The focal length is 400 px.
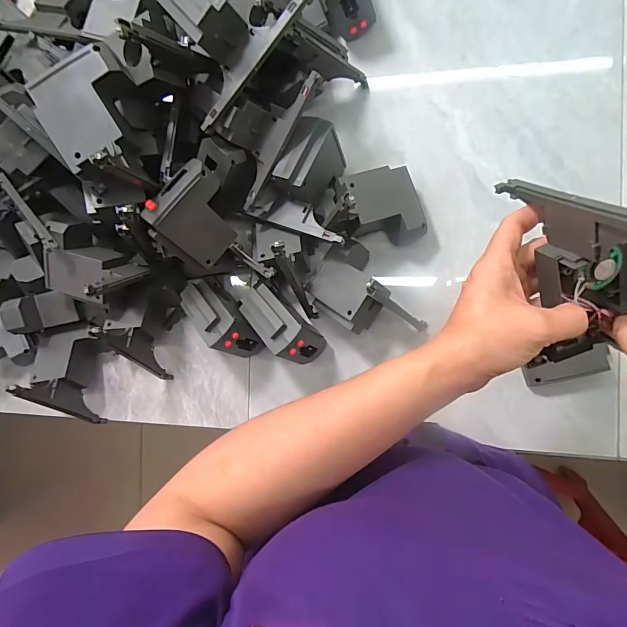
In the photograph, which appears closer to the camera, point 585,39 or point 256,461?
point 256,461

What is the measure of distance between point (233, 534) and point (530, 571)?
6.48 inches

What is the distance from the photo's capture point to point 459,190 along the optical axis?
44.6 cm

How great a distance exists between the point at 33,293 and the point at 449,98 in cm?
53.2

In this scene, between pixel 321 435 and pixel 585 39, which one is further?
pixel 585 39

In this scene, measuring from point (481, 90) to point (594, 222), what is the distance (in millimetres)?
312

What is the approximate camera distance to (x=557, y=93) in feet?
1.419

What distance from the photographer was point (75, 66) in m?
0.318

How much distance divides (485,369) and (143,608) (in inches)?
8.18

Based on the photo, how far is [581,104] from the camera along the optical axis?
429mm

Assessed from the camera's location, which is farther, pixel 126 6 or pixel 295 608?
pixel 126 6

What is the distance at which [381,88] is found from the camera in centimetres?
46.8

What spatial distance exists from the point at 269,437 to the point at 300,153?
10.65 inches

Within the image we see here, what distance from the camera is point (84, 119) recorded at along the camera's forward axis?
1.081 ft

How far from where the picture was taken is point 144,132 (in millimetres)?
388

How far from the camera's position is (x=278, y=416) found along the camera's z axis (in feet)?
0.871

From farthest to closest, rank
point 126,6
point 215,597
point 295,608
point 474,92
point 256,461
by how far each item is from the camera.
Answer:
point 474,92 → point 126,6 → point 256,461 → point 215,597 → point 295,608

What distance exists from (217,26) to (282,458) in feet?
1.118

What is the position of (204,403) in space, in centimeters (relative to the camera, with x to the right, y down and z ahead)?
(-13.5, 11.2, 49.8)

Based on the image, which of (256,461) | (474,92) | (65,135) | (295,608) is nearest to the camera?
(295,608)

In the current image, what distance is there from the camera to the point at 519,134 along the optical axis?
1.434ft

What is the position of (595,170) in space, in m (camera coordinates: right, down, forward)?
(0.295, -0.150, 0.424)

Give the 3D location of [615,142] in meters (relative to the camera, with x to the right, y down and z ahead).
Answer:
(0.316, -0.178, 0.422)
